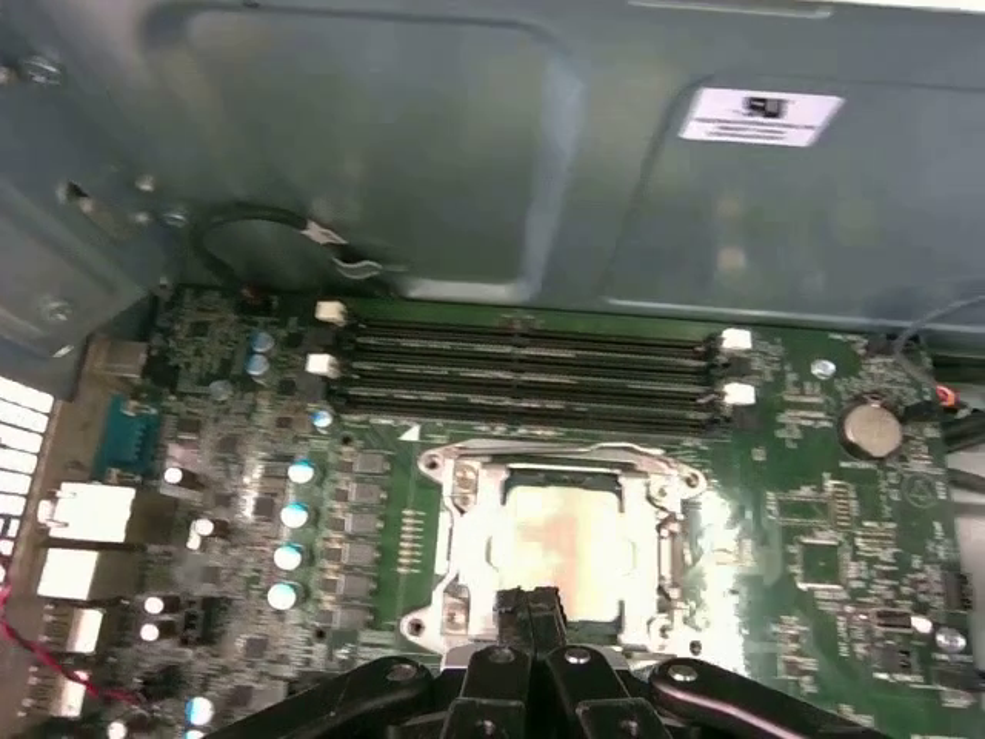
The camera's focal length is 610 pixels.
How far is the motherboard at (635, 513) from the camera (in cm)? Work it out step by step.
Physical size ~ 30.4 cm
Edge pixels: (53, 513), (953, 513)
Size in the image = 953 - 53 = 900 px
Distance = focal length * physical size / size in the image = 610 * 30.4 / 900 = 20.6 cm
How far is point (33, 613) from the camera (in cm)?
18.4
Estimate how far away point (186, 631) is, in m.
0.195
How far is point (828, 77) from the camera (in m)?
0.123
